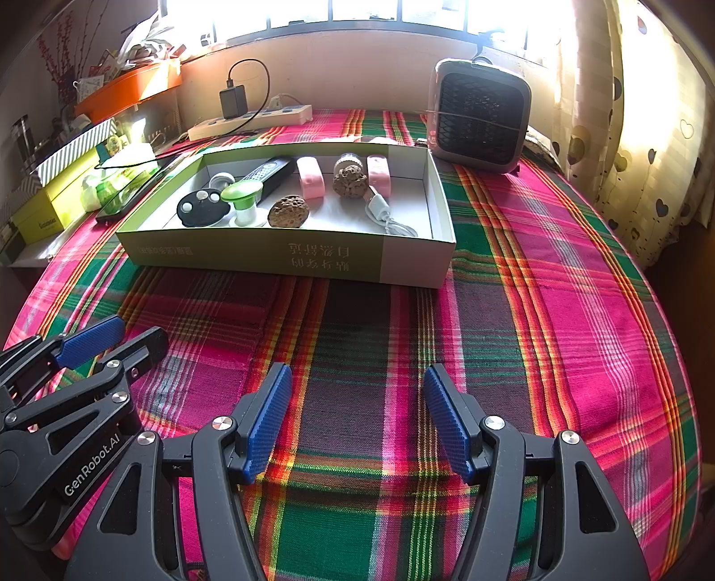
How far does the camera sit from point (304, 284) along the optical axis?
161 mm

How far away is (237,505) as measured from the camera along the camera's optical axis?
4.6cm

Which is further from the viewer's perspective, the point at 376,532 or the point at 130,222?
the point at 130,222

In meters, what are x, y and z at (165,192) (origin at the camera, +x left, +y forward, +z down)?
(0.176, 0.195, -0.099)

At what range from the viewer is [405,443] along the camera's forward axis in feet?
0.343

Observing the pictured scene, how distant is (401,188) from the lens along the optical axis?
0.754 feet

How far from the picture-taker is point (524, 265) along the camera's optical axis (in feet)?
0.572

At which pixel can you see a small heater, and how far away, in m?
(481, 119), 0.226 m

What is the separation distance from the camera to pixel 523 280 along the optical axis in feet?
0.540

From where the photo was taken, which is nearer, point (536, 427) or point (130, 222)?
point (536, 427)

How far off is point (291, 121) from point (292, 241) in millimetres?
384

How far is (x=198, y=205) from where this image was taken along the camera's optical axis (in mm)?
189

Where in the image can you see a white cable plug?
(380,206)

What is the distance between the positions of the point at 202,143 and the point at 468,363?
0.534m

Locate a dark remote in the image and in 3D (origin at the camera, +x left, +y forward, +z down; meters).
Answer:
(273, 172), at (0.072, 0.215, -0.111)

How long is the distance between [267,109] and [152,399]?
1.663 ft

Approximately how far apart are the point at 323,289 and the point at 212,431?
0.343ft

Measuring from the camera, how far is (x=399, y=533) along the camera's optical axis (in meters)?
0.078

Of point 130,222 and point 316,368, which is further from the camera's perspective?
point 130,222

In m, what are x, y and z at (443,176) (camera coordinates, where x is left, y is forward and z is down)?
(-0.094, 0.261, -0.131)
